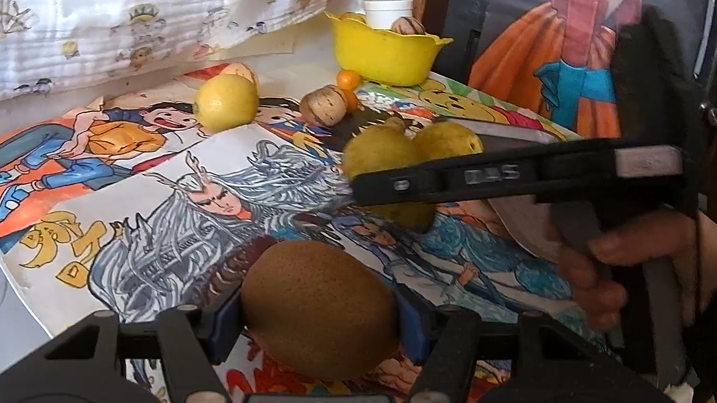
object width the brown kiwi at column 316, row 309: 2 in
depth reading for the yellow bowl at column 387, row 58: 22 in
